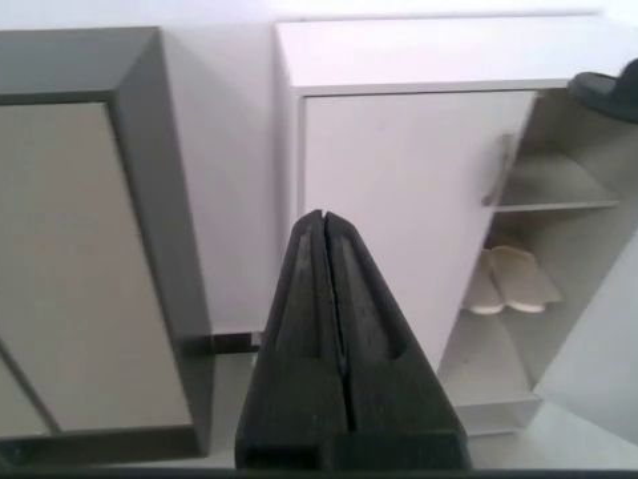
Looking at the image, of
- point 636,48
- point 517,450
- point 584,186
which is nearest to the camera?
point 636,48

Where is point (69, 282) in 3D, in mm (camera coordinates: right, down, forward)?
(-306, 53, 517)

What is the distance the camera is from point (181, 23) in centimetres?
60.3

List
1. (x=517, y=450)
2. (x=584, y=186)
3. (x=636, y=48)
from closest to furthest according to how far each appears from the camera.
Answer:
(x=636, y=48), (x=584, y=186), (x=517, y=450)

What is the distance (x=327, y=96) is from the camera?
1.376ft

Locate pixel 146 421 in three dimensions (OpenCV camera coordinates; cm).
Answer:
(-30.0, 31.5, 73.8)

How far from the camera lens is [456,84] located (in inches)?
17.09

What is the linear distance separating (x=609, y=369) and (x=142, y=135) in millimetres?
794

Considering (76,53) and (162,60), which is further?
(162,60)

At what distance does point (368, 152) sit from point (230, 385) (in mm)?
724

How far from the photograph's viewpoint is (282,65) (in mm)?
515

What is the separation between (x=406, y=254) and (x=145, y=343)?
1.239 ft

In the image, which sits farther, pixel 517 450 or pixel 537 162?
pixel 517 450

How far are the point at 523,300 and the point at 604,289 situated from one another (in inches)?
4.63

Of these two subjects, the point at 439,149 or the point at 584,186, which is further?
the point at 584,186

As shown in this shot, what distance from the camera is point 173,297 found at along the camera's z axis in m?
0.59

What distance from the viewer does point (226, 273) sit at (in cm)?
89.9

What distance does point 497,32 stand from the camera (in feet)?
1.94

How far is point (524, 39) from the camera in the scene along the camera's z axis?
560 mm

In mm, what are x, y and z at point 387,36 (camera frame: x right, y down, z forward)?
(83, -252, 557)

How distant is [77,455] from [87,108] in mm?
746

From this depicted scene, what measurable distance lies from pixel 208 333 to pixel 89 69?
627mm

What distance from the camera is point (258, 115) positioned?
2.306ft
